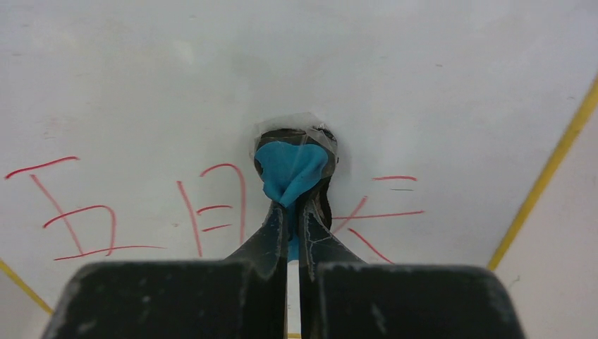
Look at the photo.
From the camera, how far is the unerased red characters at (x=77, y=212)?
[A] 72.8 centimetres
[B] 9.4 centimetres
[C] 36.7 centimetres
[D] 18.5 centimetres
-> [D]
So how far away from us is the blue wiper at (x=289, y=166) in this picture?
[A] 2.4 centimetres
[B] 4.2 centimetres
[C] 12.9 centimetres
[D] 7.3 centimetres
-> [C]
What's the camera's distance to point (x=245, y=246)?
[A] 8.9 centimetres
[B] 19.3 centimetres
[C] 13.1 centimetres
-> [A]
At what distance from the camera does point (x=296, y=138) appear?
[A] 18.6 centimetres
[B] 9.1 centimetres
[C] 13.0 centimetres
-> [C]
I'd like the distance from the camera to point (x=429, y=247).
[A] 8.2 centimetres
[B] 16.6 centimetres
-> [B]
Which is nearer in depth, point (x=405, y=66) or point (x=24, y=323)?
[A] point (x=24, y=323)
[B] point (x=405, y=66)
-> [B]
